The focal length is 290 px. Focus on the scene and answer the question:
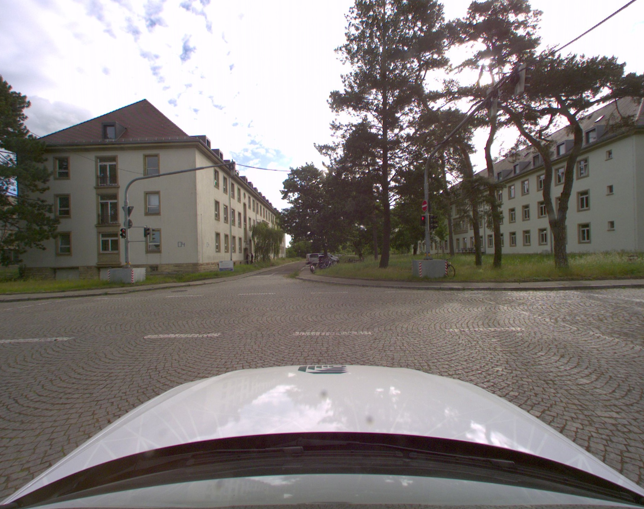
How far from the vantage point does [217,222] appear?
31.9m

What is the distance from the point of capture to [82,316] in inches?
318

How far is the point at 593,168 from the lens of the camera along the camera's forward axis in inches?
1229

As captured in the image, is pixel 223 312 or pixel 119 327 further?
pixel 223 312

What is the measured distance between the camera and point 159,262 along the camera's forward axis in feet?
88.1

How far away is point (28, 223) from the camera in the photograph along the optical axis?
21777 mm

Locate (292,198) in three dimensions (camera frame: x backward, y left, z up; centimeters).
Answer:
(-3846, 390, 730)

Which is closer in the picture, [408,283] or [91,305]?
[91,305]

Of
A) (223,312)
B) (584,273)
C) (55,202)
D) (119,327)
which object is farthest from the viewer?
(55,202)

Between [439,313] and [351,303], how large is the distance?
2579 millimetres

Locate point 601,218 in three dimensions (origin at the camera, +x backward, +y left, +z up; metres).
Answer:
(-30.48, -28.47, 3.63)

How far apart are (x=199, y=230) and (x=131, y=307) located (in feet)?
62.7

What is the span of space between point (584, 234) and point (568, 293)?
1186 inches

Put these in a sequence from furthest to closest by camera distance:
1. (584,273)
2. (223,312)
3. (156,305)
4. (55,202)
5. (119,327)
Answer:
(55,202) > (584,273) > (156,305) > (223,312) > (119,327)

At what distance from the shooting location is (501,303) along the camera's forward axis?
27.5 ft

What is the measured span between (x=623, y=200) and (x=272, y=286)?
3434 cm

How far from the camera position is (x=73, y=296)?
1402 cm

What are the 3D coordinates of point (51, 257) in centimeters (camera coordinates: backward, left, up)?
(-2680, 2505, -27)

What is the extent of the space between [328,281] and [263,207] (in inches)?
1729

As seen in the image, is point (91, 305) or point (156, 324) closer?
point (156, 324)

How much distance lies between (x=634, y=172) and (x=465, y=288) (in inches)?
1100

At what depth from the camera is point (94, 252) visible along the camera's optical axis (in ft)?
88.1

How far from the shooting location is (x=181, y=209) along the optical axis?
26813 millimetres
